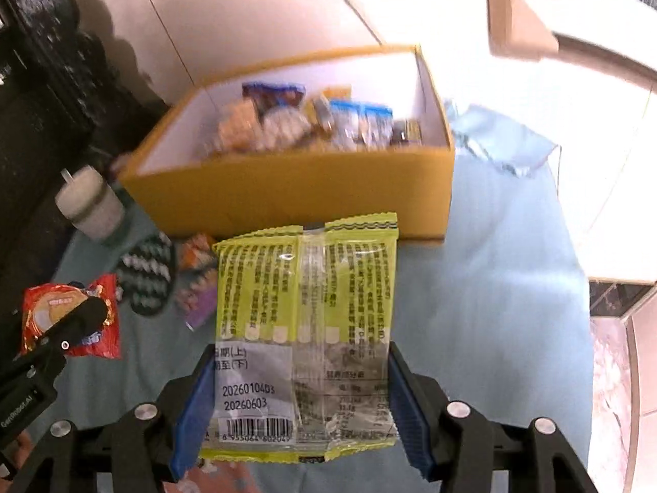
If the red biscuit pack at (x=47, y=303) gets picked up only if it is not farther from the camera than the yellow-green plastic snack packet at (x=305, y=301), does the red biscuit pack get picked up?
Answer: No
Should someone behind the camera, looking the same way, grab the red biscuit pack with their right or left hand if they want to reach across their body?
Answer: Right
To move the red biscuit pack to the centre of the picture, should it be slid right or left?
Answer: Right
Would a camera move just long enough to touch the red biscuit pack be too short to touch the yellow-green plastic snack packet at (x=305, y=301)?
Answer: No
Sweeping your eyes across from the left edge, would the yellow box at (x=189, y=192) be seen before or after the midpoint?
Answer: Before
